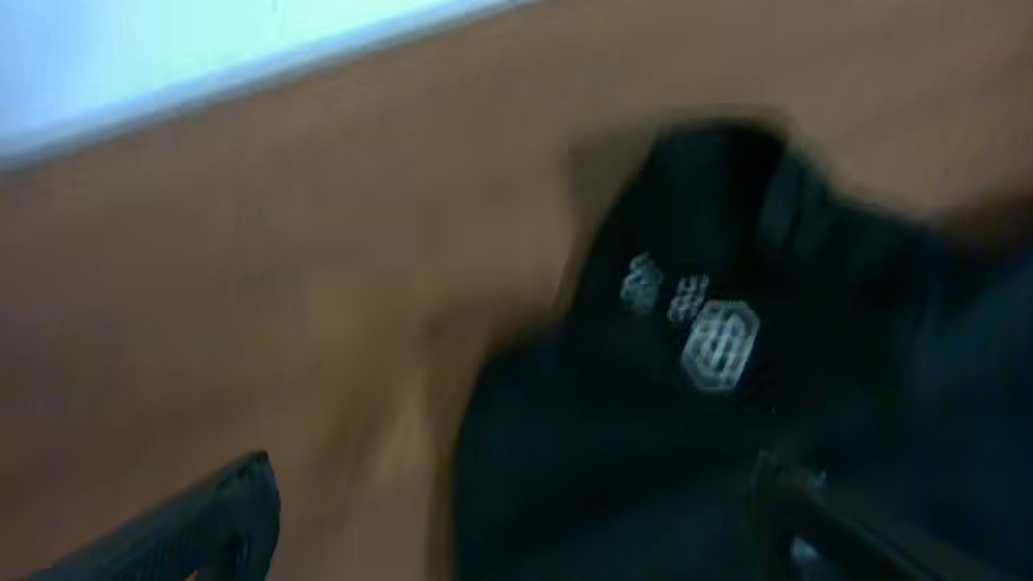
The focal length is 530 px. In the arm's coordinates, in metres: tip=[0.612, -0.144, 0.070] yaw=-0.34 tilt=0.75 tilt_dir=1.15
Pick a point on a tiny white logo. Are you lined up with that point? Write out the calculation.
Tiny white logo: at (720, 342)
Where the gripper would land, going straight down: (497, 463)
Error right in the picture ≈ 0.074 m
Error up in the picture ≈ 0.040 m
Picture right, in the arm's axes = (cos(yaw), sin(yaw)) = (cos(-0.34), sin(-0.34)) = (0.943, -0.333)
Picture up, in the arm's axes = (-sin(yaw), cos(yaw)) = (0.333, 0.943)
Move = error right × picture right + error up × picture up = 0.074 × (0.943, -0.333) + 0.040 × (0.333, 0.943) = (0.083, 0.013) m
Target = tip + move = (0.612, -0.144) + (0.083, 0.013) = (0.695, -0.131) m
Distance to move = √(0.083² + 0.013²) = 0.084 m
Lined up (within 0.02 m)? 0.084 ≥ 0.02, so no
